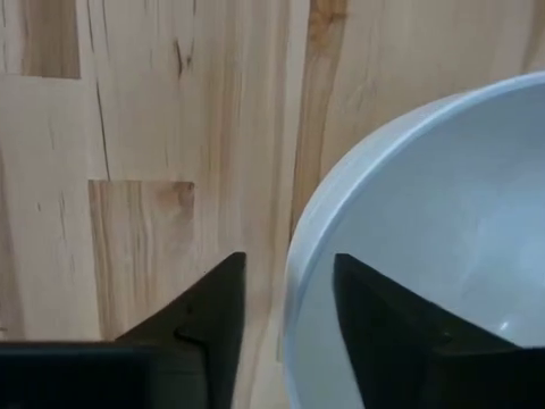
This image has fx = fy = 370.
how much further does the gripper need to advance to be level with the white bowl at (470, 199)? 50 mm
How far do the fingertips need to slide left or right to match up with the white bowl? right: 77 mm
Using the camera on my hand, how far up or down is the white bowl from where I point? up: 6 mm
